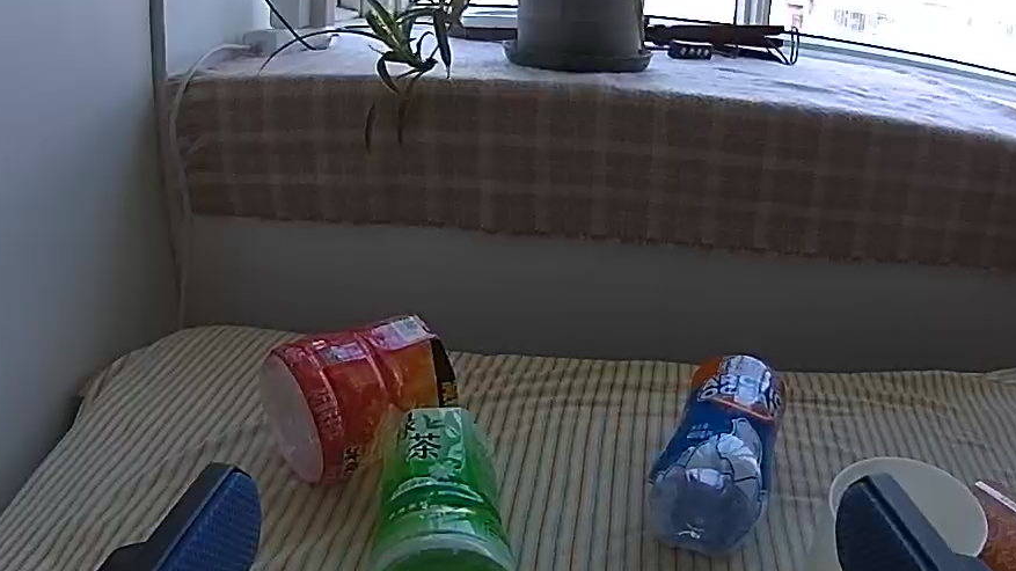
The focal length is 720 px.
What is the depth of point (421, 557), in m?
0.277
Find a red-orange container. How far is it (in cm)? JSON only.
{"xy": [346, 394], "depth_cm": 36.2}
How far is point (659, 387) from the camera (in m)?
0.499
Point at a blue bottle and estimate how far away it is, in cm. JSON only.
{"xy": [717, 456], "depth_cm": 33.3}
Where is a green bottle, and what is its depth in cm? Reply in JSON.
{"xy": [441, 522], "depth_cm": 28.8}
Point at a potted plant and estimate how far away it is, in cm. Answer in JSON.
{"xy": [579, 5], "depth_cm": 62.0}
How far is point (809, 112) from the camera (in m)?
0.553
